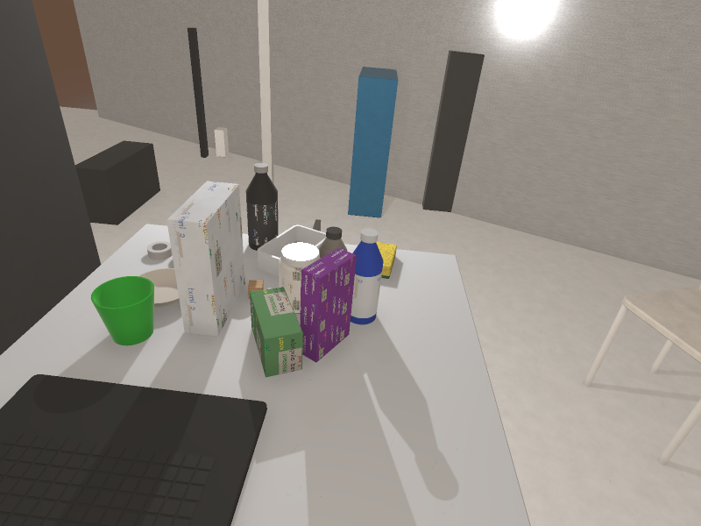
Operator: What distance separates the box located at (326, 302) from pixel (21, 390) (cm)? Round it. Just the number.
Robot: 44
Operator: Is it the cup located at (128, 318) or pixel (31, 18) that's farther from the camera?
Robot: pixel (31, 18)
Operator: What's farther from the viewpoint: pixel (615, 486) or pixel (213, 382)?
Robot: pixel (615, 486)
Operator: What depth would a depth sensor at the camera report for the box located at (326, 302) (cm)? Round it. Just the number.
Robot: 66
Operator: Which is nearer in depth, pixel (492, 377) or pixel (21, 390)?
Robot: pixel (21, 390)
